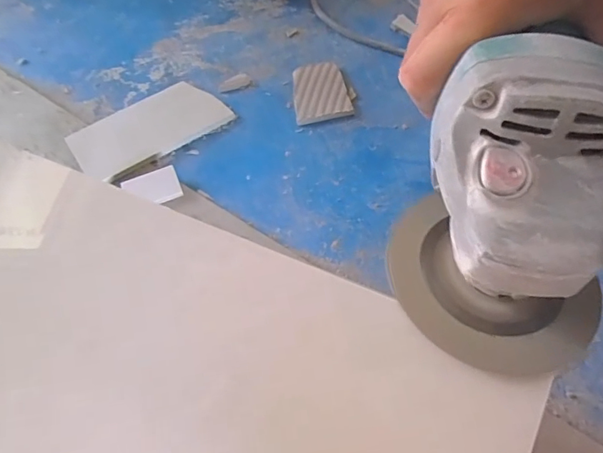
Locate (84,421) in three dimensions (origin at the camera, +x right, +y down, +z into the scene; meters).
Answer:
(-0.102, 0.092, 0.221)

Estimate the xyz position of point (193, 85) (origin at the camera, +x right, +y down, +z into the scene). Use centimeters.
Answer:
(-12.0, -15.6, 51.8)

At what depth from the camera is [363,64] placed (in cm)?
53.4

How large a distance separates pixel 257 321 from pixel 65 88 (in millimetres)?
434

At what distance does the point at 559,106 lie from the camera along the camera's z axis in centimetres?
16.6

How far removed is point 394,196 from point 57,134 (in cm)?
35.3

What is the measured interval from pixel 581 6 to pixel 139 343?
0.24m

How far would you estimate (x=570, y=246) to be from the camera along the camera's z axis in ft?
0.56

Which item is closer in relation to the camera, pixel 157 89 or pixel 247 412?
pixel 247 412

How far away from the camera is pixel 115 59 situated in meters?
0.54

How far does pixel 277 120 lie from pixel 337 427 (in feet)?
1.20

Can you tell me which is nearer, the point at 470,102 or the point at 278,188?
the point at 470,102

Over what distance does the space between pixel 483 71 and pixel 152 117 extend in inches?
15.31

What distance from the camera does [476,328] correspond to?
0.21 meters

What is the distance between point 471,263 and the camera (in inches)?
7.17

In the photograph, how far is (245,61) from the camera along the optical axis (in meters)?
0.54

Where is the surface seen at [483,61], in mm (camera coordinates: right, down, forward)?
(70, -64, 181)

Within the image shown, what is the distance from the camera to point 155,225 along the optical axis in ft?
0.78

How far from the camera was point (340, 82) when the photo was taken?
0.52m

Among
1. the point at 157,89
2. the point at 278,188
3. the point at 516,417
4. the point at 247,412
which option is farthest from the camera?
the point at 157,89

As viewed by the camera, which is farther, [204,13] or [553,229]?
[204,13]

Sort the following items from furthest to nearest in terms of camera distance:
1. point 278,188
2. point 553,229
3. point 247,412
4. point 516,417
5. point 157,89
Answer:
1. point 157,89
2. point 278,188
3. point 247,412
4. point 516,417
5. point 553,229

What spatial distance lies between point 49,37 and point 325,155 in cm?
35.9
